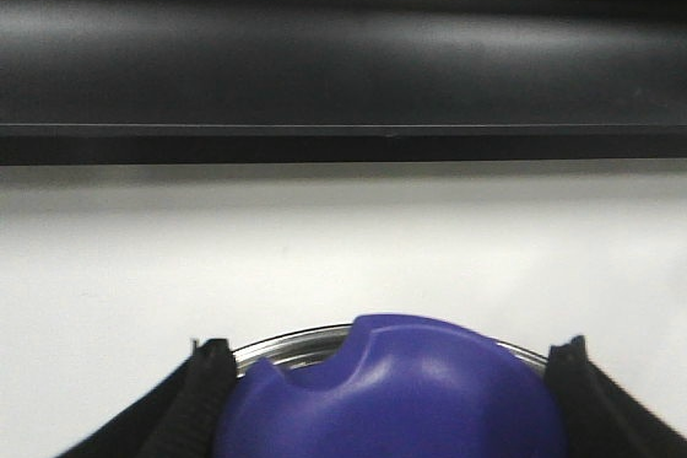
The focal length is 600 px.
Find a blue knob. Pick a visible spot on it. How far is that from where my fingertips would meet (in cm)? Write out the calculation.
Where the fingertips would meet: pixel (391, 384), depth ≈ 11.6 cm
Blue knob: pixel (421, 430), depth ≈ 11.1 cm
Forward = object depth − fingertip depth = 11.1 − 11.6 = -0.5 cm
Right of the fingertips ≈ 0.6 cm
Down from the fingertips ≈ 0.7 cm
Straight-line distance = √(forward² + right² + down²) = √((-0.5)² + 0.6² + 0.7²) = 1.0 cm
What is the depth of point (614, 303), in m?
0.487
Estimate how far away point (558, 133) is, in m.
0.371
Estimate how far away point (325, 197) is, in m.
0.420
